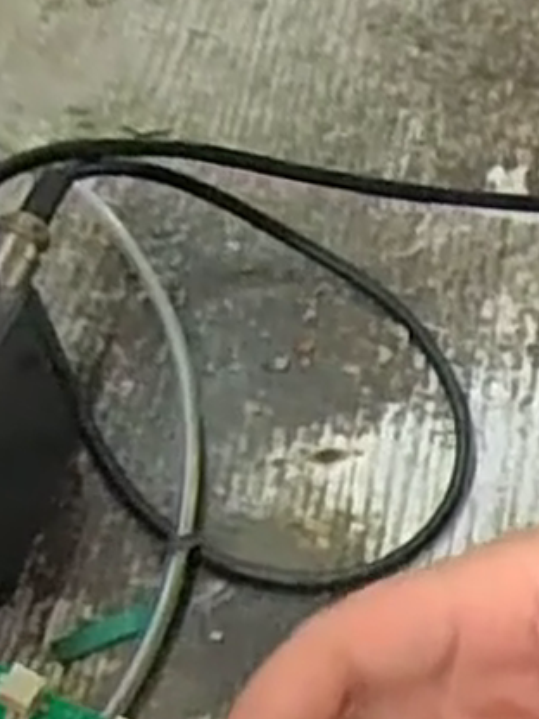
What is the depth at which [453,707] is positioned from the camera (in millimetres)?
252

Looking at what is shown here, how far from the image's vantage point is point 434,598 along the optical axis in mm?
242

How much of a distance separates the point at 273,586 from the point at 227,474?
38 mm

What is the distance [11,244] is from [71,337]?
57mm

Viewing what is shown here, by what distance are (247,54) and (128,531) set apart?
17.5 centimetres

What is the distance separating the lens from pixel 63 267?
15.78 inches

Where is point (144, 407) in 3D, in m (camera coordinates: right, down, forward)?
(-0.035, 0.014, 0.373)

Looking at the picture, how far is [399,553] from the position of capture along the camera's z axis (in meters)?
0.339

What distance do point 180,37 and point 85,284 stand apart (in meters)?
0.102

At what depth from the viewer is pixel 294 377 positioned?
1.234ft

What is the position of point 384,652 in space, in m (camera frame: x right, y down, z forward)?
(0.021, 0.054, 0.239)

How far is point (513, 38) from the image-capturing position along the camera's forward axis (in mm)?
445

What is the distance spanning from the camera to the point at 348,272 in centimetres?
38.7

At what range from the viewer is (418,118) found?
1.403 feet

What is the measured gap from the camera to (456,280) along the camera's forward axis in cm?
39.1

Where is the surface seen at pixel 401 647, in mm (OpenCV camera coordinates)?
(24, 53, 239)

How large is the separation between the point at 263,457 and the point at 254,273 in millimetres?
64

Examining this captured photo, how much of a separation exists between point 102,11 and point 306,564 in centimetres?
21.6
